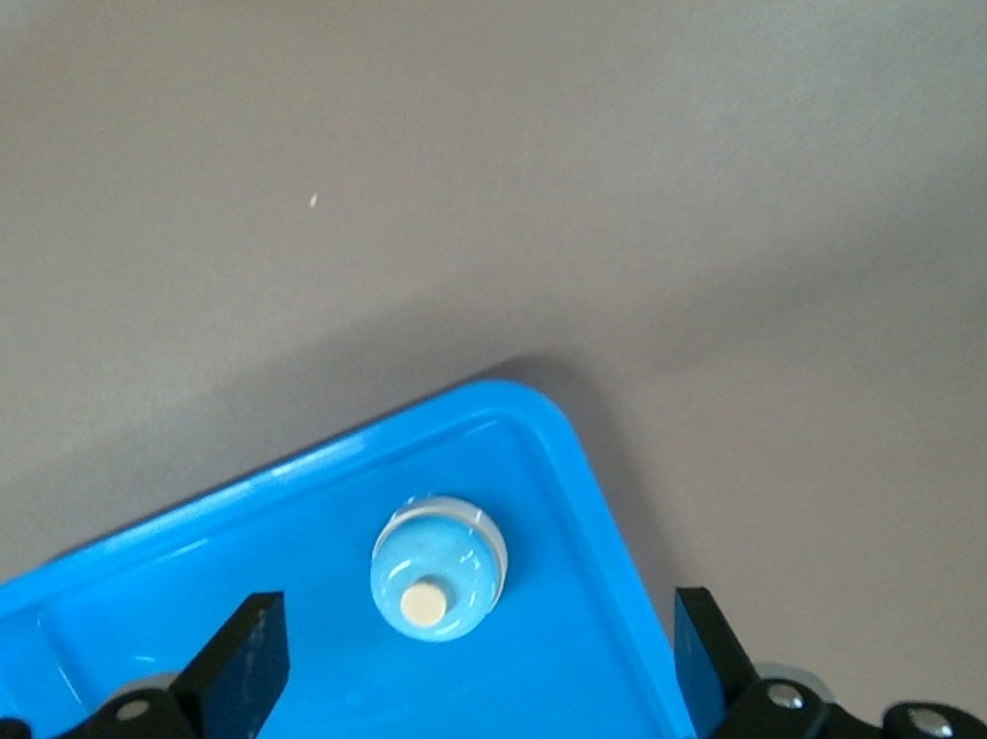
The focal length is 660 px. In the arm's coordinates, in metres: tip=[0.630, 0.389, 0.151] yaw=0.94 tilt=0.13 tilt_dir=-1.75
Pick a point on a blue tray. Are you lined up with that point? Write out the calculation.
Blue tray: at (562, 681)
Going straight down, the gripper lands at: (532, 435)
Gap right in the image: about 0.014 m
Gap up in the image: about -0.128 m
Image right, in the arm's axes = (cos(yaw), sin(yaw)) = (cos(0.94), sin(0.94)) = (0.590, 0.808)
Image up, in the arm's axes = (-sin(yaw), cos(yaw)) = (-0.808, 0.590)
Move = gap right * image right + gap up * image up = 0.014 * (0.590, 0.808) + (-0.128) * (-0.808, 0.590) = (0.112, -0.064) m
New position = tip + move = (0.630, 0.389) + (0.112, -0.064) = (0.742, 0.325) m
Distance to move = sqrt(0.112^2 + (-0.064)^2) = 0.129 m
Lined up (within 0.02 m)? 0.129 >= 0.02, so no
